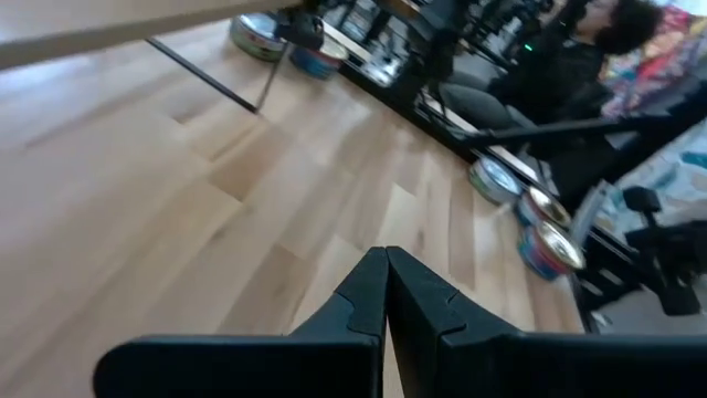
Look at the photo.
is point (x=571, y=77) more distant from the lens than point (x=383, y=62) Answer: yes
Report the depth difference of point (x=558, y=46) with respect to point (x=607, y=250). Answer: about 1.001 m
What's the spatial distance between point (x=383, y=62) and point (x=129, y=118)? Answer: about 0.497 m
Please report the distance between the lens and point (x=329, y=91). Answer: about 0.551 m
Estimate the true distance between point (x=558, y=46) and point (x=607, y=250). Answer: about 1.382 m
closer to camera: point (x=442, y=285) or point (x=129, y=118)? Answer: point (x=442, y=285)
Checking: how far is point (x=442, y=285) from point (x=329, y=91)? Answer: about 0.512 m
